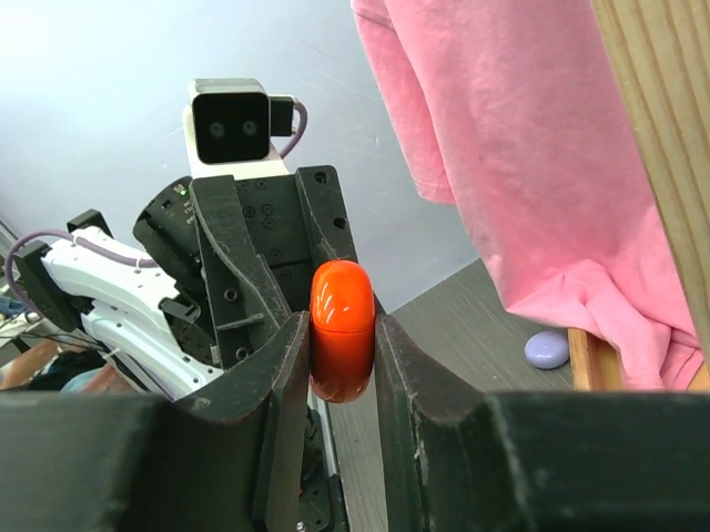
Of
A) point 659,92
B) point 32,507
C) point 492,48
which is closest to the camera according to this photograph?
point 32,507

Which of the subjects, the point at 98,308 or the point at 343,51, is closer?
the point at 98,308

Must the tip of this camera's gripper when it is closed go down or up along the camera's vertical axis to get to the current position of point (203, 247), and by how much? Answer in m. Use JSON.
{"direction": "up", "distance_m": 0.029}

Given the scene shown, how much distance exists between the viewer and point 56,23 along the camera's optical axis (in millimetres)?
593

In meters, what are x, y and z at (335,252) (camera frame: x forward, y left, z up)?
(0.204, 0.006, 0.009)

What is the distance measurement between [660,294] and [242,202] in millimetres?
392

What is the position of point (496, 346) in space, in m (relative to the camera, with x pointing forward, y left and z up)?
(0.550, -0.186, -0.095)

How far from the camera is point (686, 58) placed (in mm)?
214

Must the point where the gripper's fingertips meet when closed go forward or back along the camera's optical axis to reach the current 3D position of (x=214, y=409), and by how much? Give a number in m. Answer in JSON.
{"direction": "back", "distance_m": 0.080}

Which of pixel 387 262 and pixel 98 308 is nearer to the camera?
pixel 98 308

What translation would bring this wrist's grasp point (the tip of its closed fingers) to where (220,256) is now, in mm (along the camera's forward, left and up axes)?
(47, 56, 24)

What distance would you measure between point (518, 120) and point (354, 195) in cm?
37.6

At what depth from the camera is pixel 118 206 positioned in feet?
2.28

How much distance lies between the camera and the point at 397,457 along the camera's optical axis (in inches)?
3.01

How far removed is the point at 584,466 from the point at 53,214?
2.703ft

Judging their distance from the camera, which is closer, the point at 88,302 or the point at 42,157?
the point at 88,302

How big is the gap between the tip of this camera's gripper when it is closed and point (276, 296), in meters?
0.04

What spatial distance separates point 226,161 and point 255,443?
21.3cm

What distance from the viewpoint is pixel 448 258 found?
0.80 m

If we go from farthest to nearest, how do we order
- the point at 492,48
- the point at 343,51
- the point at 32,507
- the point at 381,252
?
the point at 381,252 > the point at 343,51 > the point at 492,48 > the point at 32,507

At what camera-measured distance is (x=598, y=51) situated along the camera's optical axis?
336 millimetres

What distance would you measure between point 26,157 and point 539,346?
2.504 feet

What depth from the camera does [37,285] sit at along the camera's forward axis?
446mm

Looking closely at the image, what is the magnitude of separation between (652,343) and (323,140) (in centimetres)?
52.4

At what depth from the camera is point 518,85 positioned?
0.38 metres

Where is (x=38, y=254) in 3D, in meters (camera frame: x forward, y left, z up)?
(0.431, 0.311, 0.017)

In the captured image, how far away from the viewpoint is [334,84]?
67.1cm
